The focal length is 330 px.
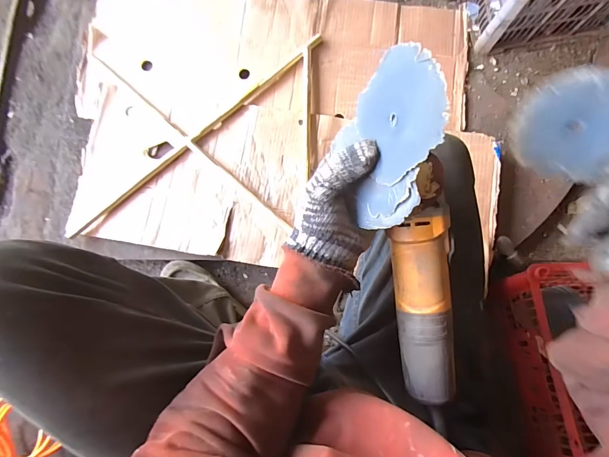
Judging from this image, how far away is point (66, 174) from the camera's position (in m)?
0.718

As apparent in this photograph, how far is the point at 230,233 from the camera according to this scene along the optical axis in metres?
0.659

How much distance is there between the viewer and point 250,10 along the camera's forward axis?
72.0 cm

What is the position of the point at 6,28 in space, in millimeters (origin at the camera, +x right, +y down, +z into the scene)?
(-679, -455, 745)

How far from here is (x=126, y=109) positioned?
696mm

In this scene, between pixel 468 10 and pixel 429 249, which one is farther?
pixel 468 10

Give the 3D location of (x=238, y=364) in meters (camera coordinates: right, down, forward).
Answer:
(-0.060, 0.125, 0.301)

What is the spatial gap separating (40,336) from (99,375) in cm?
6.0

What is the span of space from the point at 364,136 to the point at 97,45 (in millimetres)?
719

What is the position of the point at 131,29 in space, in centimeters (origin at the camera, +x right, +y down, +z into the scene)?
(-38.1, -43.8, 72.1)

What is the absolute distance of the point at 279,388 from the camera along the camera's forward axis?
0.302 metres

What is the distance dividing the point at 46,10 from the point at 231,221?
0.678 meters

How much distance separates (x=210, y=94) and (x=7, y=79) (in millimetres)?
465

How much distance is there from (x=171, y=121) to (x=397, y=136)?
0.577 m

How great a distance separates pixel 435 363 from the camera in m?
0.346

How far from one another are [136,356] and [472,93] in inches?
30.27

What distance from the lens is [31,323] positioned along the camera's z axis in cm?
26.4

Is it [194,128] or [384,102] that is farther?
[194,128]

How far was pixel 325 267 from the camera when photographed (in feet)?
1.011

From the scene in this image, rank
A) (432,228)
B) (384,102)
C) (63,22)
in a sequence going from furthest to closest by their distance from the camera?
1. (63,22)
2. (432,228)
3. (384,102)

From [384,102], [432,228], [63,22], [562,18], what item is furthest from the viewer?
[63,22]

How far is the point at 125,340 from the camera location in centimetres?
31.9

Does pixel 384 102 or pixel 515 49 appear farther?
pixel 515 49
